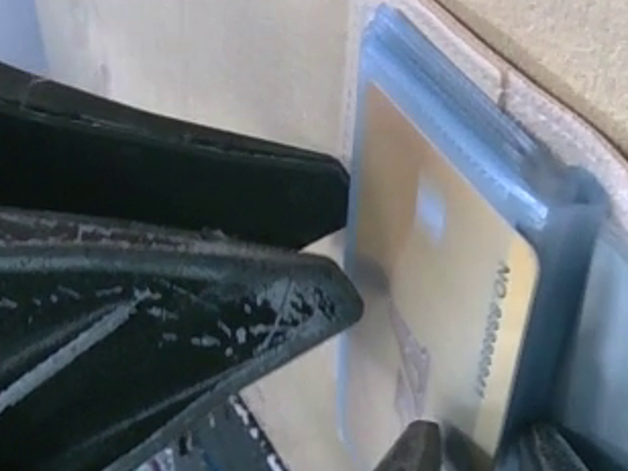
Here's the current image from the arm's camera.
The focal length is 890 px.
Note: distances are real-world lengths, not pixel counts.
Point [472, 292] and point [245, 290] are 0.038 meters apart.
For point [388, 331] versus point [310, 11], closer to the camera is point [388, 331].
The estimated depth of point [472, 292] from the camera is 0.130 meters.
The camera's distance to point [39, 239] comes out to 0.143 meters.
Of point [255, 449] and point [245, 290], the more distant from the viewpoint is point [255, 449].
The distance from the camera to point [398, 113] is 0.146 meters.
